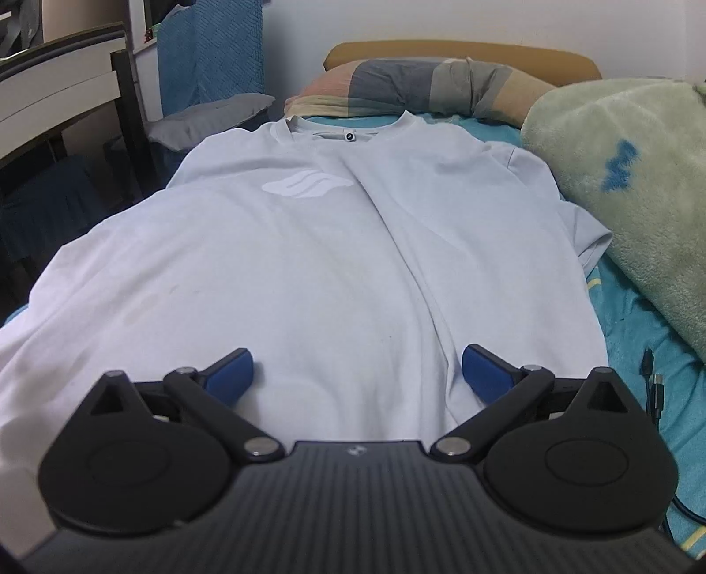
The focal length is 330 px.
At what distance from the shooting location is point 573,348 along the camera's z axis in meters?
0.125

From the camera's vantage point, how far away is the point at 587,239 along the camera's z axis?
0.619ft

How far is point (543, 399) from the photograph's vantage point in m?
0.079

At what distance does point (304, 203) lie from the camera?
0.252 meters

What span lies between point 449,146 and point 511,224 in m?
0.164

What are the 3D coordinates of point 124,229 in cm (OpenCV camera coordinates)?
(-21.6, -4.8, 24.3)

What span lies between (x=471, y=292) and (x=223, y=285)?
13.5cm

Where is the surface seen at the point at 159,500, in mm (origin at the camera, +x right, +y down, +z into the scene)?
(-34, 37, 39)

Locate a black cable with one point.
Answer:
(657, 386)

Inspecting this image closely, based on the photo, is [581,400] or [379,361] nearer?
[581,400]

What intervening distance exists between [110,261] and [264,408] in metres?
0.196

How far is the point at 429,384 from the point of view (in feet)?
0.413

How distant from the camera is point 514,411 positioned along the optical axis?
6.9cm

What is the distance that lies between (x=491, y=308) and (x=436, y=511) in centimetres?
11.8

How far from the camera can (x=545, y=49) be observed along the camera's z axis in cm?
61.2

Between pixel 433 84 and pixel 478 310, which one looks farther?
pixel 433 84

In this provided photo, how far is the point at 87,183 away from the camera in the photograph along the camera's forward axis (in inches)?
30.56

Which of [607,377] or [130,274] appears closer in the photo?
[607,377]
